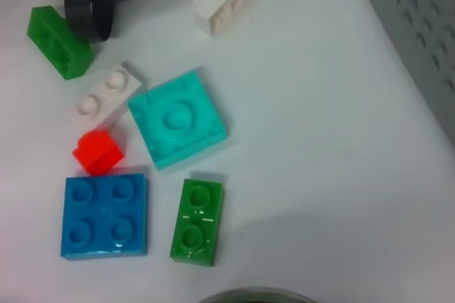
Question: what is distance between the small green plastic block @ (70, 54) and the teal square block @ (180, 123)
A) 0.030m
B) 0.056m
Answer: B)

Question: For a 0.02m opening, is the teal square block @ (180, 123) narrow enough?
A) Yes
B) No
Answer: B)

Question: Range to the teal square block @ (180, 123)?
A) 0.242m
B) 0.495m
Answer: A)

